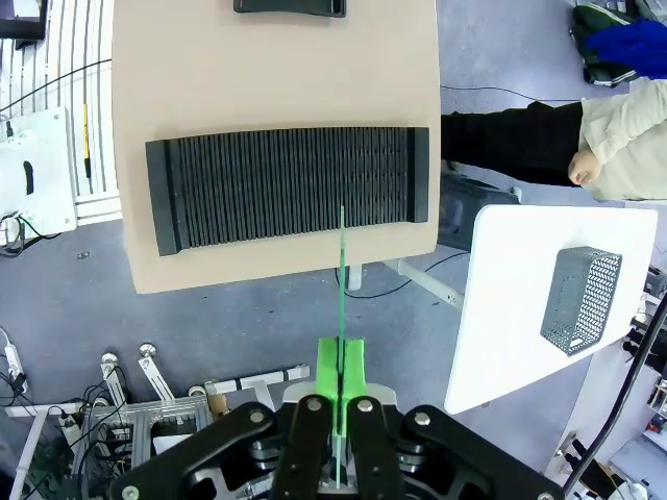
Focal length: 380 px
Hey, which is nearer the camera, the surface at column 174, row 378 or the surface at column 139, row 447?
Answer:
The surface at column 139, row 447
